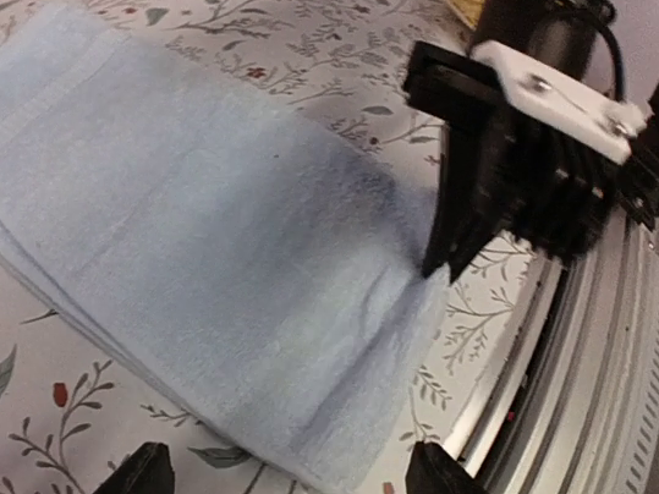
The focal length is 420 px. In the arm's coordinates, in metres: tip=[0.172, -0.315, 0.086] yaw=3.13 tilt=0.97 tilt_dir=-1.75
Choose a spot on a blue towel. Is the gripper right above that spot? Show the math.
Blue towel: pixel (226, 247)
Going straight down, the gripper lands at: (245, 465)
Gap right in the image: about -0.014 m
Gap up in the image: about 0.105 m
Image right, in the arm's axes = (cos(yaw), sin(yaw)) = (cos(3.13), sin(3.13)) = (-1.000, 0.012)
Image up, in the arm's axes = (-sin(yaw), cos(yaw)) = (-0.012, -1.000)
Move = gap right * image right + gap up * image up = -0.014 * (-1.000, 0.012) + 0.105 * (-0.012, -1.000) = (0.013, -0.105) m
New position = tip + move = (0.172, -0.315) + (0.013, -0.105) = (0.185, -0.420) m
Distance to move = sqrt(0.013^2 + (-0.105)^2) = 0.106 m
Lined up (within 0.02 m)? 0.106 >= 0.02, so no
